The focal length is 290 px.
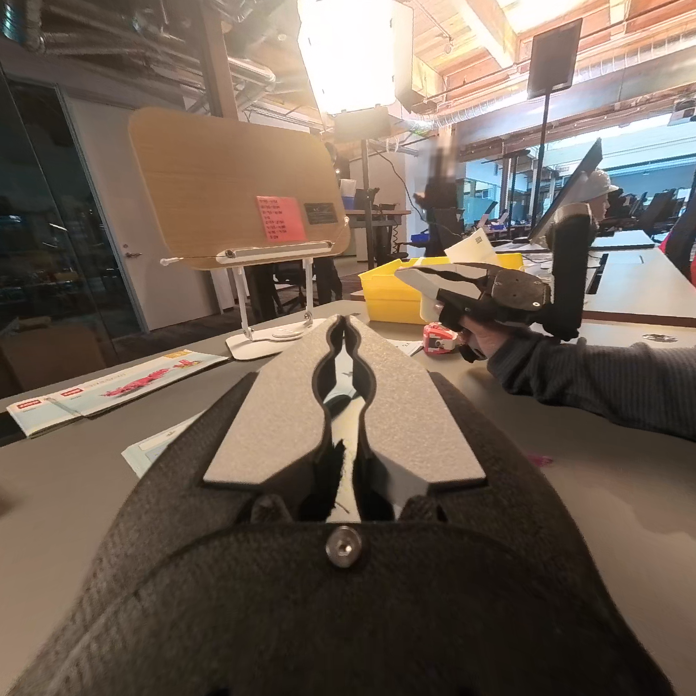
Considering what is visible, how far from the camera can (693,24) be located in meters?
3.40

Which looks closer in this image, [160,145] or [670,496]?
[670,496]

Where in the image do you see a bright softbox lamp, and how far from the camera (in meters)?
(350, 52), 0.720 meters

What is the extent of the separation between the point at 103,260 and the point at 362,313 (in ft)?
12.93

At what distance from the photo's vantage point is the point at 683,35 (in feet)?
11.43

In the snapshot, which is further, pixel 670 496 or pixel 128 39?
pixel 128 39

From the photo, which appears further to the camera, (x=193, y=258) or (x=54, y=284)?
(x=54, y=284)

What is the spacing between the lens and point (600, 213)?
1.72 meters

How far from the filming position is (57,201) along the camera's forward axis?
305.7cm

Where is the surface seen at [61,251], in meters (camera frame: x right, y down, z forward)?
(-3.110, -1.050, 3.173)

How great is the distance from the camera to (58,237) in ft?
10.32

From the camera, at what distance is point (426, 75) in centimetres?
475.6

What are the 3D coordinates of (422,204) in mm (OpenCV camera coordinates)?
(951, -1839, 3745)

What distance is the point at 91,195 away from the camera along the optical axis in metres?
3.16

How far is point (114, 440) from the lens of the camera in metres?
0.29

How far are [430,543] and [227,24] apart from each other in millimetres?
3949

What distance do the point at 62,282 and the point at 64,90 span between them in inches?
71.36

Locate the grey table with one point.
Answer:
[624,537]

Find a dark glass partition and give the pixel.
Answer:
[45, 211]

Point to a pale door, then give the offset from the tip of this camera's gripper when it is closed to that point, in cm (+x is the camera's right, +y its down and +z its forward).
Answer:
(124, 226), offset (-251.1, -135.5, 312.8)

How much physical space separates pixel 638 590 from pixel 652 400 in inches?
6.49

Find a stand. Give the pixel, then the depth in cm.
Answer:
(551, 52), 178.9 cm
